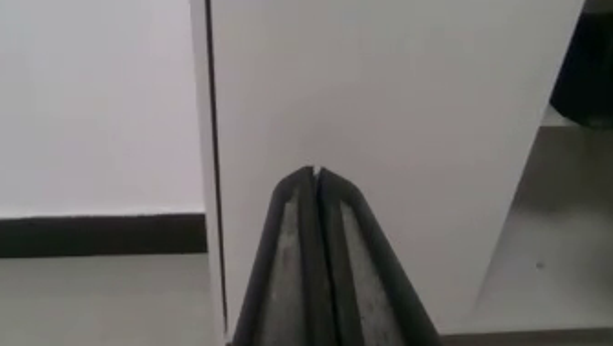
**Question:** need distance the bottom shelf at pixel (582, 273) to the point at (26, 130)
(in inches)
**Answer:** 24.6 in

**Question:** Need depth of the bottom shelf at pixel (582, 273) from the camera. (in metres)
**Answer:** 0.633 m

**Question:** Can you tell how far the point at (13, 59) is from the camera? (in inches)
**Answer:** 24.1 in

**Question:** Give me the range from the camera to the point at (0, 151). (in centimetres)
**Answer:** 67.2 cm

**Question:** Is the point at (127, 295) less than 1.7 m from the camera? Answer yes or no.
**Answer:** yes

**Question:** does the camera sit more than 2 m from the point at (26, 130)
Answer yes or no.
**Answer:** no

